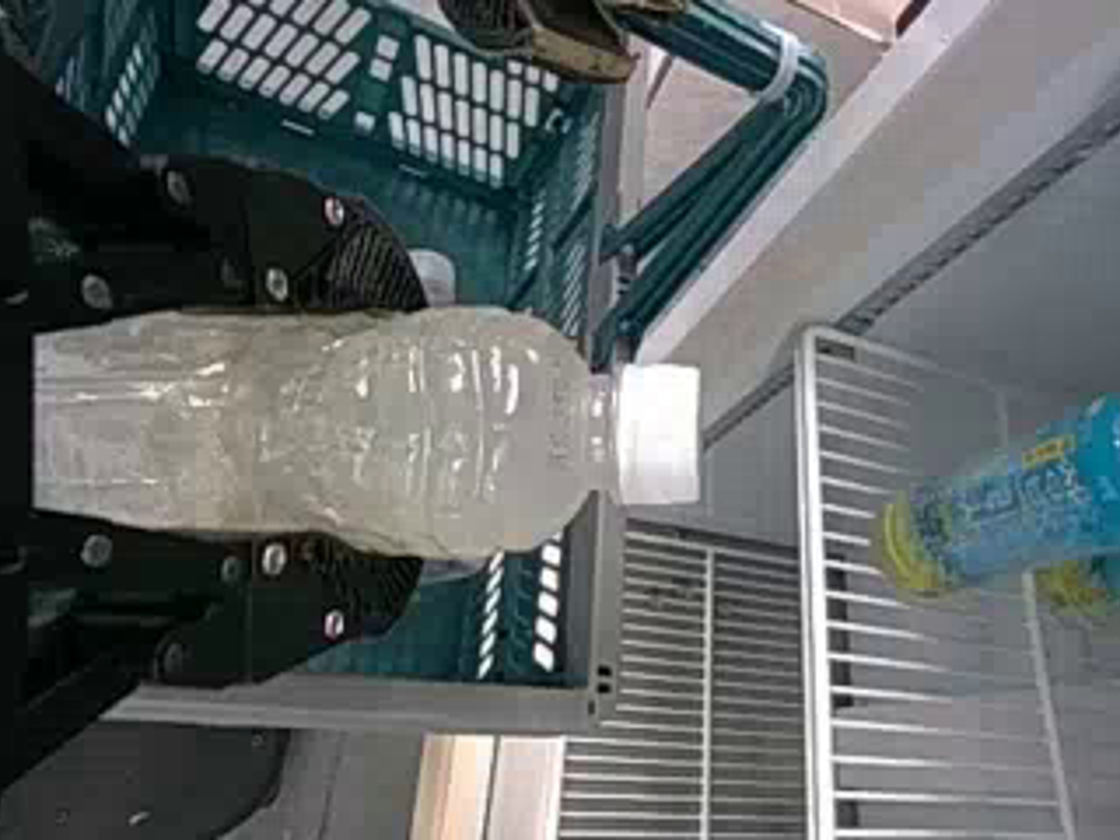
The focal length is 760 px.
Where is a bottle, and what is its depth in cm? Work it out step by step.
Position in the image: (1107, 481)
Endpoints: (1070, 419), (1100, 552)
Size in the image = sqrt((1100 - 1070)^2 + (552 - 419)^2) = 136 px
Actual size ≈ 6.1 cm
Depth = focal length * actual size / size in the image = 760 * 6.1 / 136 = 34.1 cm
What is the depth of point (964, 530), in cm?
38.9
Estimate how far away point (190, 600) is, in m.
0.13
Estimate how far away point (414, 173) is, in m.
0.41
